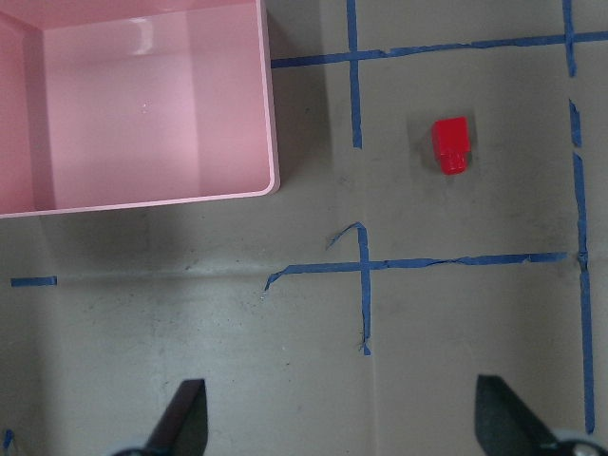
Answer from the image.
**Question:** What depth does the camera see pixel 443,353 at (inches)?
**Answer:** 19.5 inches

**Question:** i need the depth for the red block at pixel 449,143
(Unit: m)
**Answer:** 0.460 metres

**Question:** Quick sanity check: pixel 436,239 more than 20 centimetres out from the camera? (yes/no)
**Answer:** Yes

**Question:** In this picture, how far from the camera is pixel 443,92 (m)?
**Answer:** 0.492 metres

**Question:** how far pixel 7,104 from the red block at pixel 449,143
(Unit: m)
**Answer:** 0.498 metres

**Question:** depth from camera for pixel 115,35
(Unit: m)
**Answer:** 0.523 metres

